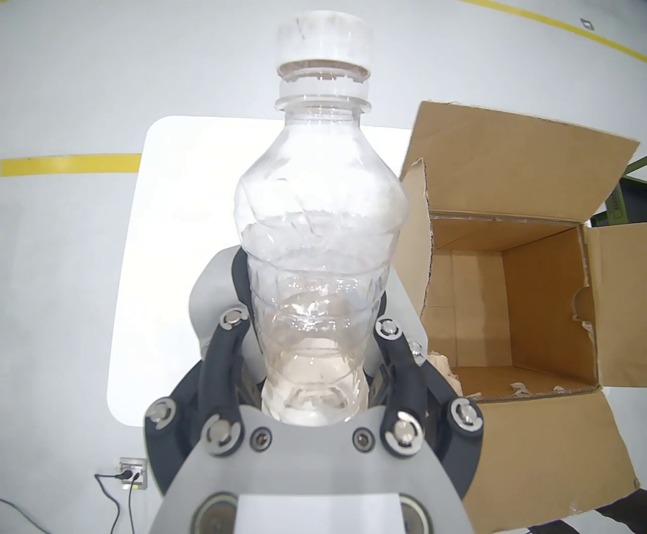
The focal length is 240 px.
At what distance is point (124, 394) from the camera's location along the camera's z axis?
393 mm

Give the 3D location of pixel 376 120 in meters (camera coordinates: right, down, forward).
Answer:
(0.308, -0.735, 1.165)

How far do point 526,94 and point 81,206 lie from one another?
2421 mm

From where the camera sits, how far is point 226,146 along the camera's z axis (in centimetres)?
48.0

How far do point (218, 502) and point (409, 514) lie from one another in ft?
0.13

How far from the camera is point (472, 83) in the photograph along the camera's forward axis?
4.127ft

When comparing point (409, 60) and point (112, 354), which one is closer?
point (112, 354)

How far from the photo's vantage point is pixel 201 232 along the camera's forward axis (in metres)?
0.45

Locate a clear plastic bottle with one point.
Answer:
[319, 227]

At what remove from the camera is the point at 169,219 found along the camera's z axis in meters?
0.45

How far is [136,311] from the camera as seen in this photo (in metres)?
0.42

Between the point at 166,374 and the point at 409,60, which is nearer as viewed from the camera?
the point at 166,374

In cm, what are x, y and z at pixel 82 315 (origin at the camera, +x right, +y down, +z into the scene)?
(-96.1, 19.1, 94.6)

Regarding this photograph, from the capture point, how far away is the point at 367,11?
133.2cm

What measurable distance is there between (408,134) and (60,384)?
1.48 metres

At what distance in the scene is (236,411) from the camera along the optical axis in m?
0.06

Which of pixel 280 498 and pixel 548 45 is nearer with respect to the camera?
pixel 280 498

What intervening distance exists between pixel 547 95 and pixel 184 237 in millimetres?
2106
